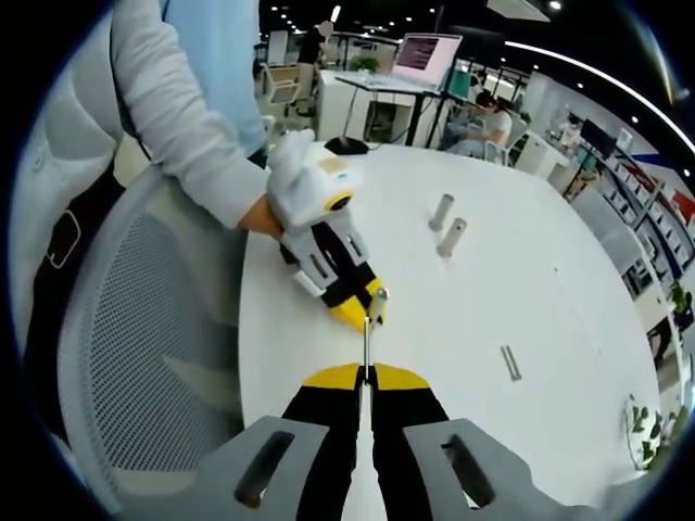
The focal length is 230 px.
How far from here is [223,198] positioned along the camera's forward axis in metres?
0.20

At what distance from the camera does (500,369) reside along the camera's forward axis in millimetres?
229

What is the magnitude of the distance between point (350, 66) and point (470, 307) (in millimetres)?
3674

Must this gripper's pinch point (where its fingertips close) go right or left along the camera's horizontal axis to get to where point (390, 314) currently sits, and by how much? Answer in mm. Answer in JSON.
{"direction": "right", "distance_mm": 32}

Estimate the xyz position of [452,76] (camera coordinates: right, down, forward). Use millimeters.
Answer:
(722, -1470, 1237)

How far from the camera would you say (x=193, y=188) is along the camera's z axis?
183 mm

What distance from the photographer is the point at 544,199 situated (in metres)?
0.62

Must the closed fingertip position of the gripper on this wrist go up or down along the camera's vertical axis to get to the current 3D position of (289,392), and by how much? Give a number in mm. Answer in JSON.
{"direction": "down", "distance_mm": 63}

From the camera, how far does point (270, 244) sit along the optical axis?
11.93 inches

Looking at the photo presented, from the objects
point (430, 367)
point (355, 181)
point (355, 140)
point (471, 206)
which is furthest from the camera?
point (355, 140)

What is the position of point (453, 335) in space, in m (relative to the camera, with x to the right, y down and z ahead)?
(0.114, 0.088, 0.254)

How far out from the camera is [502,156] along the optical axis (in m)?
1.75

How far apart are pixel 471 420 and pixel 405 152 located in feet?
2.03

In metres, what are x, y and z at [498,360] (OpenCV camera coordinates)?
(0.178, 0.124, 0.237)

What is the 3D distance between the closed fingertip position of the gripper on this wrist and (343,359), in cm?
10.5

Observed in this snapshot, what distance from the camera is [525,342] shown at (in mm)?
256

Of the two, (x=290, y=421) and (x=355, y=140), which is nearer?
(x=290, y=421)

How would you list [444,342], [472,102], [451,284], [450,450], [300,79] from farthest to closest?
[300,79] → [472,102] → [451,284] → [444,342] → [450,450]

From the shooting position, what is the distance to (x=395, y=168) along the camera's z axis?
49.6cm

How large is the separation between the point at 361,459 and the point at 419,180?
0.51 meters

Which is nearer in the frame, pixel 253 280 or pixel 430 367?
pixel 430 367

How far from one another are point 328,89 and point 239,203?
1.92 metres

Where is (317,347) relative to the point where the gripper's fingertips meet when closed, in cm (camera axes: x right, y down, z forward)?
(-4.8, 2.6, 10.0)

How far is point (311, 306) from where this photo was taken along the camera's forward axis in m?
0.26

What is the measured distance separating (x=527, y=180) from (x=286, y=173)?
0.93 m

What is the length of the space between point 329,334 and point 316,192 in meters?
0.15

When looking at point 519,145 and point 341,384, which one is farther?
point 519,145
